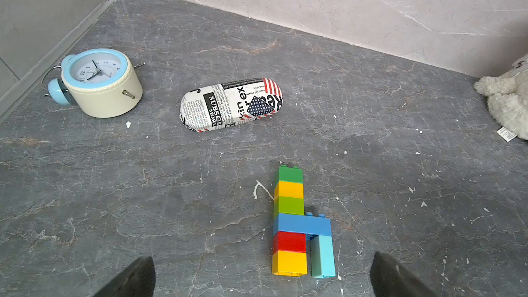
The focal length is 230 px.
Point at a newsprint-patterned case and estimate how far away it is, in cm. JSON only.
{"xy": [231, 104], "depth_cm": 33.0}
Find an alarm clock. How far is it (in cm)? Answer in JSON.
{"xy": [98, 82], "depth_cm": 28.6}
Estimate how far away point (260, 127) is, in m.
0.362
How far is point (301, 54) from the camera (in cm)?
48.1
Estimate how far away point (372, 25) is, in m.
0.520
